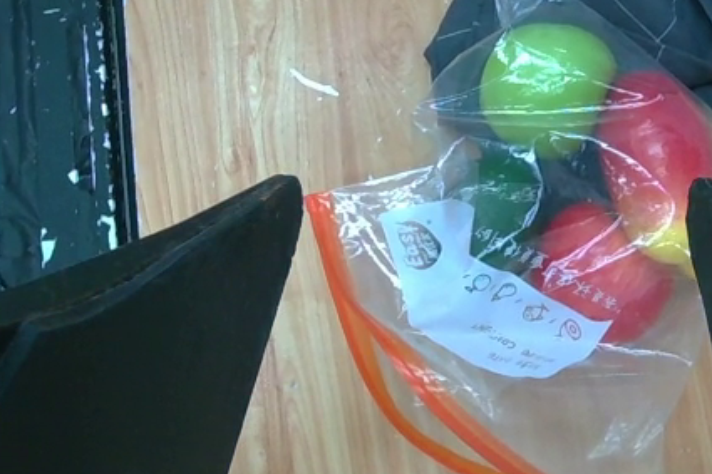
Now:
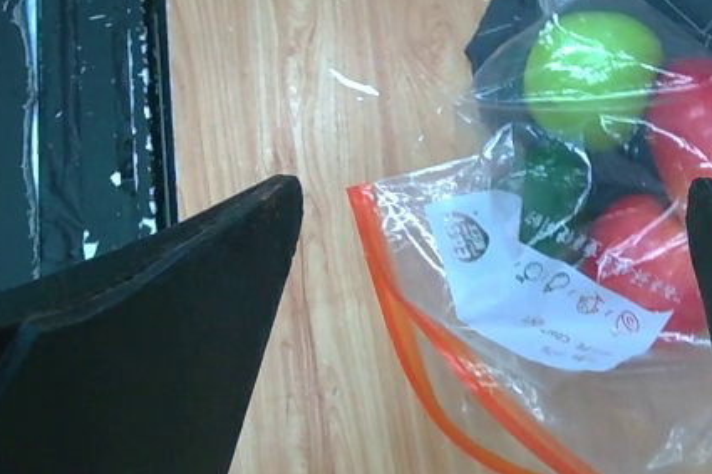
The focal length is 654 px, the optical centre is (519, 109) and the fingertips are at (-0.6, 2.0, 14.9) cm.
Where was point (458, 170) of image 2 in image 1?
[412, 180]
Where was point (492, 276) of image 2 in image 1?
[443, 284]
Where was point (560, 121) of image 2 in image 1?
[513, 134]
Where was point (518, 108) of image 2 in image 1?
[473, 120]
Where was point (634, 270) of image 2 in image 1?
[577, 282]
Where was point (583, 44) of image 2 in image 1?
[538, 58]
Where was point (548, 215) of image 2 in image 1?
[497, 229]
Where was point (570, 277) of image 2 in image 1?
[517, 287]
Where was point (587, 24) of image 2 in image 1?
[542, 38]
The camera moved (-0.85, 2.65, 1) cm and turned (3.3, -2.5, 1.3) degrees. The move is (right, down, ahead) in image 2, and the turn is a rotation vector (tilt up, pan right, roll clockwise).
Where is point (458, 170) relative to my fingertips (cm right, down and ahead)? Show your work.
Same point in image 1: (412, 180)
Lens distortion: small
Corrected for the turn = (412, 180) rotated by (-3.3, 2.5, -1.3) degrees = (442, 220)
Disparity in y = 220 - 170 = 50 px
Pixels from centre = 220 - 109 = 111 px
Depth = (focal length * move down - pixels from centre * move ahead) / disparity = (654 * 2.65 - 111 * 1) / 50 = (1733.1 - 111) / 50 = 1622.1 / 50 = 32.4 cm
Right of the camera = (x - centre x) * depth / focal length = (458 - 519) * 32.4 / 654 = -3.0 cm
Down from the camera = (y - centre y) * depth / focal length = (170 - 109) * 32.4 / 654 = 3.0 cm
From the fingertips = (right, down, depth) - fingertips = (-3.0, 3.0, 32.4) - (-0.6, 2.0, 14.9) = (-2.4, 1.0, 17.5) cm
Between the fingers? no
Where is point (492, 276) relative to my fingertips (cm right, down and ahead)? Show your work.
Same point in image 1: (443, 284)
Lens distortion: small
Corrected for the turn = (443, 284) rotated by (-3.3, 2.5, -1.3) degrees = (475, 326)
Disparity in y = 326 - 276 = 50 px
Pixels from centre = 326 - 109 = 217 px
Depth = (focal length * move down - pixels from centre * move ahead) / disparity = (654 * 2.65 - 217 * 1) / 50 = (1733.1 - 217) / 50 = 1516.1 / 50 = 30.3 cm
Right of the camera = (x - centre x) * depth / focal length = (492 - 519) * 30.3 / 654 = -1.3 cm
Down from the camera = (y - centre y) * depth / focal length = (276 - 109) * 30.3 / 654 = 7.7 cm
From the fingertips = (right, down, depth) - fingertips = (-1.3, 7.7, 30.3) - (-0.6, 2.0, 14.9) = (-0.7, 5.7, 15.4) cm
Between the fingers? no
